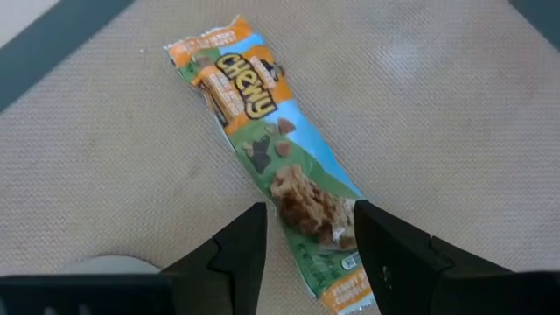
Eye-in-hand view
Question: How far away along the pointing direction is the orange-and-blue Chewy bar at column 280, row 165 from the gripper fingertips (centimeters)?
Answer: 1.1 centimeters

